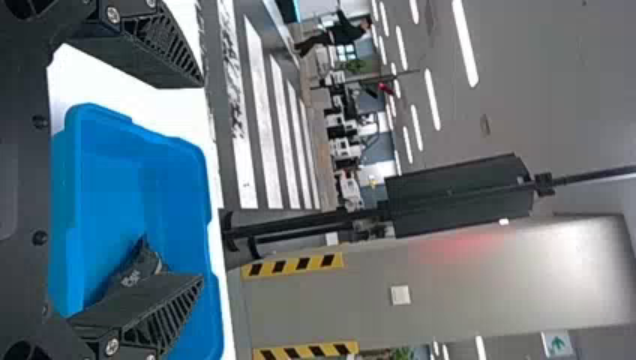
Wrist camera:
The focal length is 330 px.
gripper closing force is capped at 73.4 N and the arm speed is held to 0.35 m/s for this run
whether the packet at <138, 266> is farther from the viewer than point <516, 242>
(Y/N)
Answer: N
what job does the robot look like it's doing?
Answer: it seems to be picking up or dropping off a dark item in a blue bin.
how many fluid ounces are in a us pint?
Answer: 16 fluid ounces
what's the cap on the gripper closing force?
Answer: 73.4 N
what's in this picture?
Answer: a sideways view of a robot gripper over a blue plastic bin with a dark packet-like item in it, with a big indoor space behind.
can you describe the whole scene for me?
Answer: a black ridged gripper is over a blue plastic bin on a white surface, with a dark crinkly item between its fingers or just behind them. the picture is turned on its side, and behind the bin there's a large room with strip lights on the ceiling, a grey pillar with yellow and black striped bands, and a black stand. a person in dark clothes is in the background, near some desks or equipment.
